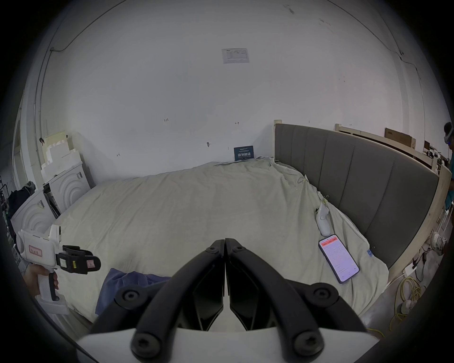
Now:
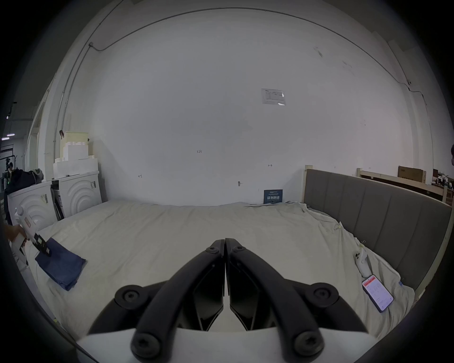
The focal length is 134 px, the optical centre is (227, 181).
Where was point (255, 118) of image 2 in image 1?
[217, 78]
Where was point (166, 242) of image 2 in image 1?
[140, 206]
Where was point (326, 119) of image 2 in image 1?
[296, 73]
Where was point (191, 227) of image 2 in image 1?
[162, 190]
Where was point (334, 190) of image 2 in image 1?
[298, 142]
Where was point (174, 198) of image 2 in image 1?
[151, 168]
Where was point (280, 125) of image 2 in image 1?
[245, 82]
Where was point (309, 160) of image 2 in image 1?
[279, 115]
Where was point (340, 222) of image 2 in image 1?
[305, 176]
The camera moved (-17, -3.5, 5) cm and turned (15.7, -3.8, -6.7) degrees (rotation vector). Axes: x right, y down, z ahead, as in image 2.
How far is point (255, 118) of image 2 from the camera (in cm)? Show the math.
In image 1: (217, 78)
Lens distortion: too large to triangulate
Depth by eye: about 105.3 cm
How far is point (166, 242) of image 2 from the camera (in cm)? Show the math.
In image 1: (140, 206)
Lens distortion: too large to triangulate
Depth by eye: about 55.9 cm
